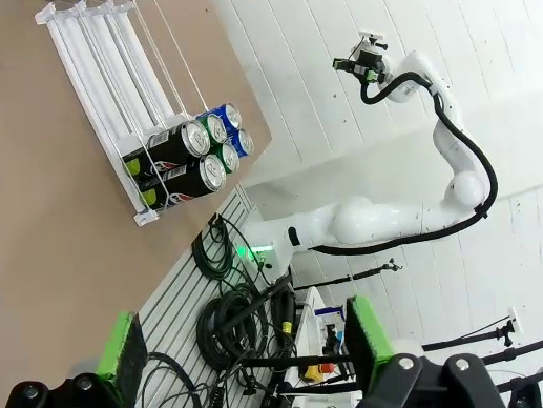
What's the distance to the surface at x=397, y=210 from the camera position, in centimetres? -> Close to 98.2 cm.
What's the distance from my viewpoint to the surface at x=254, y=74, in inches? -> Its depth is about 81.9 in.
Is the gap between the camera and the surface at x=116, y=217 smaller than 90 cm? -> yes
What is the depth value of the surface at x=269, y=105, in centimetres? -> That's 214.9 cm.
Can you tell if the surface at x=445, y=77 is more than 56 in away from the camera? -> yes
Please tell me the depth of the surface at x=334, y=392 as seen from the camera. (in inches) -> Depth: 39.0 in.
